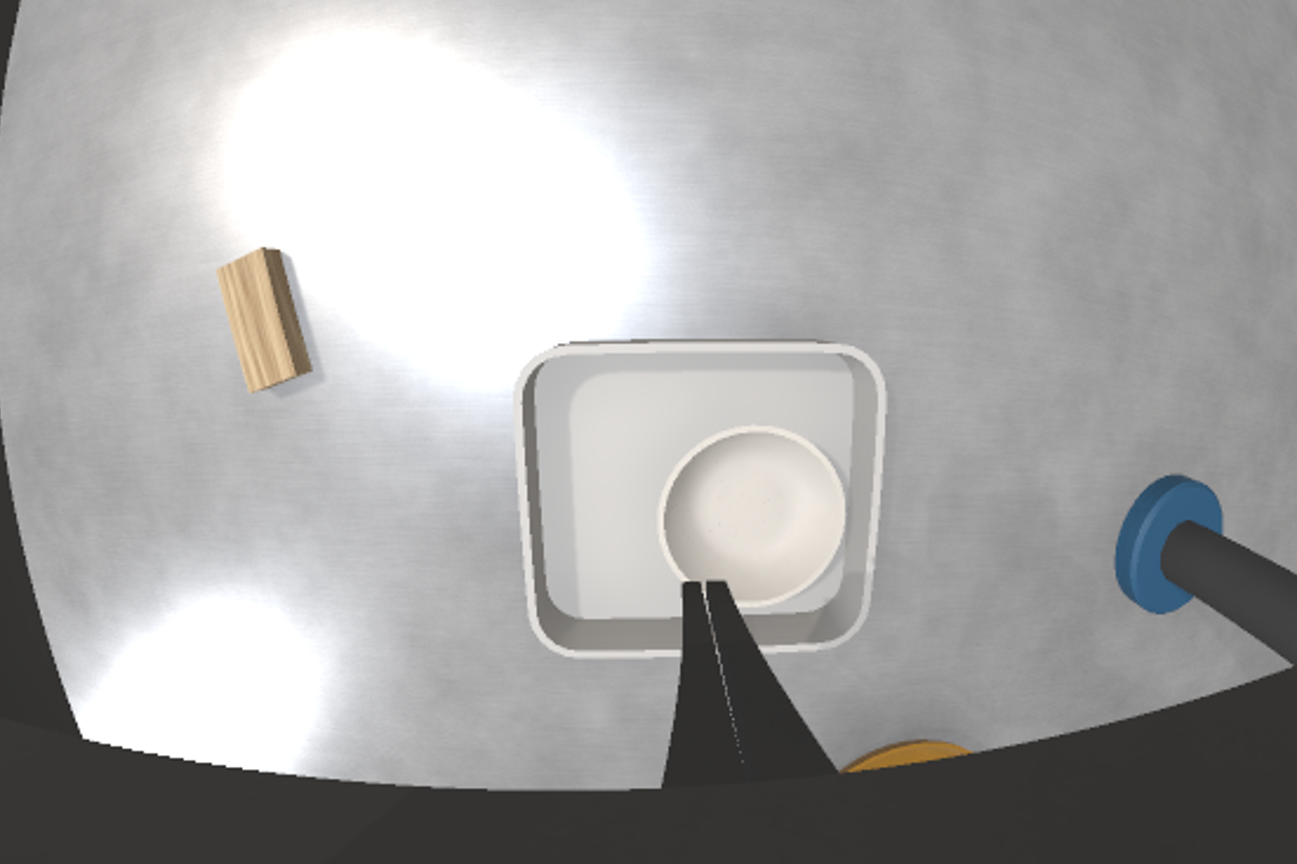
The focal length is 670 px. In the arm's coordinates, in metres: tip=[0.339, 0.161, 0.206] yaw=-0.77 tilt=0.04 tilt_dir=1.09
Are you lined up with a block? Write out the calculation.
Block: at (262, 318)
Going straight down, the gripper lands at: (661, 405)
Offset right in the picture: about -0.196 m
Offset up in the picture: about 0.056 m
Picture right, in the arm's axes = (cos(yaw), sin(yaw)) = (cos(-0.77), sin(-0.77)) = (0.718, -0.696)
Picture up, in the arm's axes = (-sin(yaw), cos(yaw)) = (0.696, 0.718)
Move = offset right * picture right + offset up * picture up = -0.196 * (0.718, -0.696) + 0.056 * (0.696, 0.718) = (-0.102, 0.177) m
New position = tip + move = (0.339, 0.161) + (-0.102, 0.177) = (0.237, 0.338) m
Distance to move = sqrt((-0.102)^2 + 0.177^2) = 0.204 m
Lined up (within 0.02 m)? 0.204 >= 0.02, so no
